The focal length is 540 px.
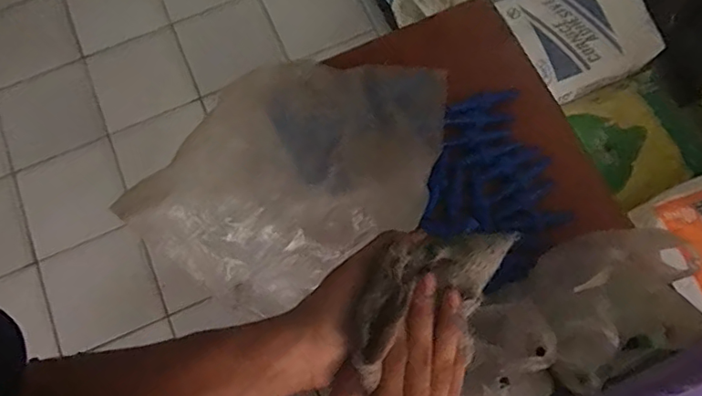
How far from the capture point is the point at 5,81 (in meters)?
1.727

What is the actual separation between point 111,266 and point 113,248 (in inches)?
2.01

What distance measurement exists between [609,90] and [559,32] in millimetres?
203

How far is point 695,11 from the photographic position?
52.87 inches

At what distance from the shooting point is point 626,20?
130.2 cm

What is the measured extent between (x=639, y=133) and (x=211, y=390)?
4.052 feet

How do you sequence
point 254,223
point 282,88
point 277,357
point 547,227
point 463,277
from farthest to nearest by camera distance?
point 547,227 > point 282,88 > point 254,223 > point 463,277 > point 277,357

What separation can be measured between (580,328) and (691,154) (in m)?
1.083

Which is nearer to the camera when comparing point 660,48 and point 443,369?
point 443,369

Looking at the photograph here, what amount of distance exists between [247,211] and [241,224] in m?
0.016

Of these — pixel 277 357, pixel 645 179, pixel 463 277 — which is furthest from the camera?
pixel 645 179

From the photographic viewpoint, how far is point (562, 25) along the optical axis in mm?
1296

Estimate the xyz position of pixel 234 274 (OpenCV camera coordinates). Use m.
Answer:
(-0.135, 0.088, 0.621)

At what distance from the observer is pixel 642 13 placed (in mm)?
1292

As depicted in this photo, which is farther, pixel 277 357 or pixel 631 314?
pixel 631 314

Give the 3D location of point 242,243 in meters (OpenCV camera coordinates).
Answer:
(-0.121, 0.050, 0.598)

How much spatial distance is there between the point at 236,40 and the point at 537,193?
55.87 inches

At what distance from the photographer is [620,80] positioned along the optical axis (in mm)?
1345

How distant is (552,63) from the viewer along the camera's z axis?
50.10 inches

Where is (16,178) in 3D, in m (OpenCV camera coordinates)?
(-1.027, -0.060, 1.650)

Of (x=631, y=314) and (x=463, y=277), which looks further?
(x=631, y=314)

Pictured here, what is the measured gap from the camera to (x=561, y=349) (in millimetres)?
550

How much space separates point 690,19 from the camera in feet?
4.431
